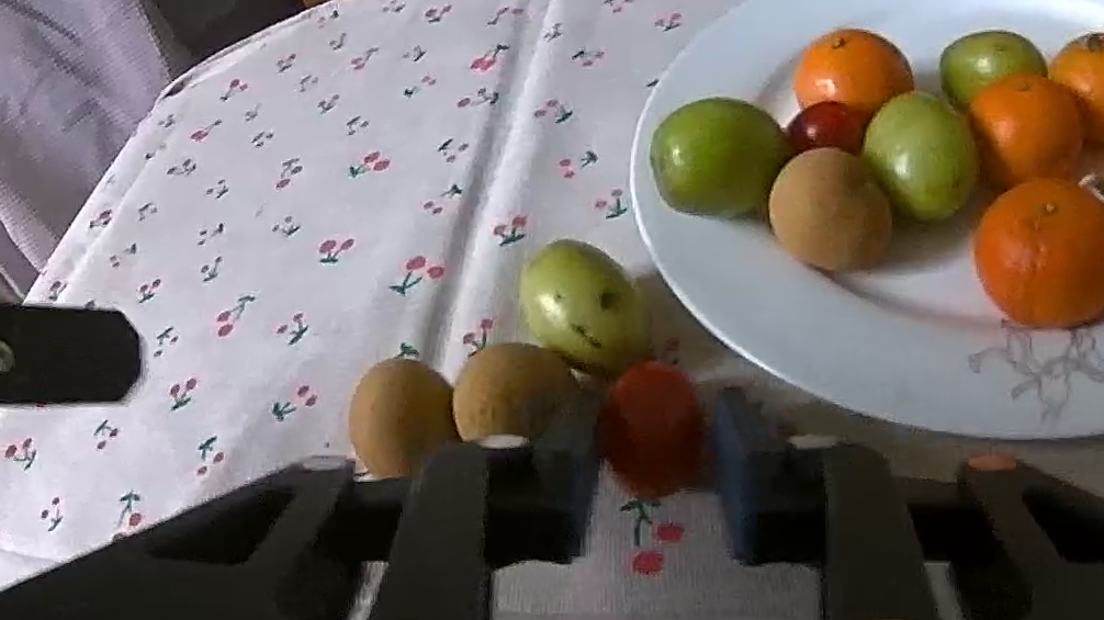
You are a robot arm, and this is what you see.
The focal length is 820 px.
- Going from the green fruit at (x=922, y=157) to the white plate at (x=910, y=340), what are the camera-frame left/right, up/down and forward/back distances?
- Left: 0.9 centimetres, down: 3.9 centimetres and back: 1.8 centimetres
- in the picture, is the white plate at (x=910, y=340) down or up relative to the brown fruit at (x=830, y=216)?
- Down
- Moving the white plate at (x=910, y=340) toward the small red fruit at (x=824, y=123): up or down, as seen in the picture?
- Up
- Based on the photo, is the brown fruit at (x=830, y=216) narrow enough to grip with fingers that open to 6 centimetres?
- Yep
